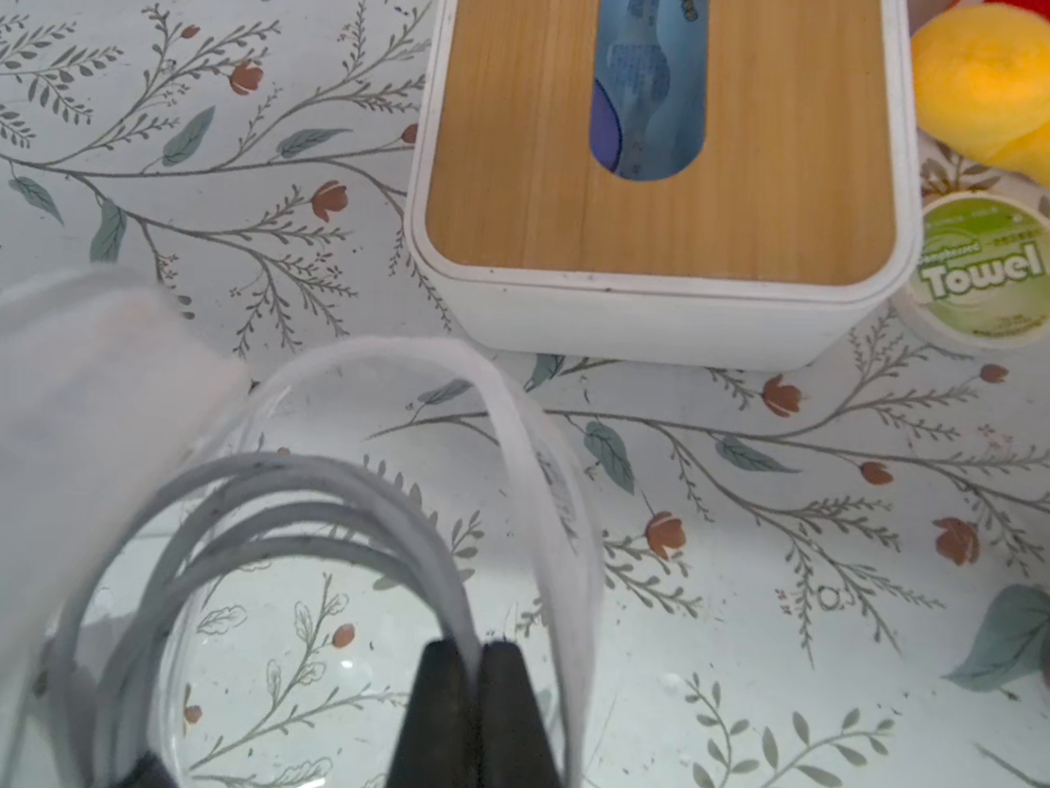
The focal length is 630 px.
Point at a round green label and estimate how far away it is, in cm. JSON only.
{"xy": [988, 283], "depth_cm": 18.5}
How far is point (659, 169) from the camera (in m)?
0.169
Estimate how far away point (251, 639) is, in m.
0.207
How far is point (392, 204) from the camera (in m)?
0.246
